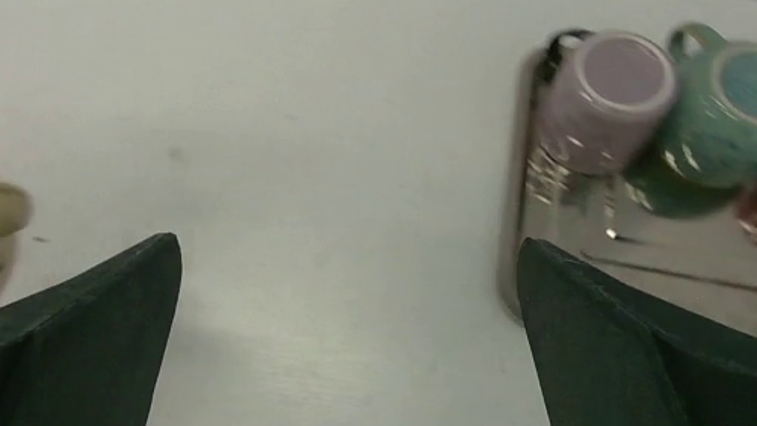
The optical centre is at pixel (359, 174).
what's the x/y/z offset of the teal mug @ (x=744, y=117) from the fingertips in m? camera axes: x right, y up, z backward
0.276, 0.060, -0.270
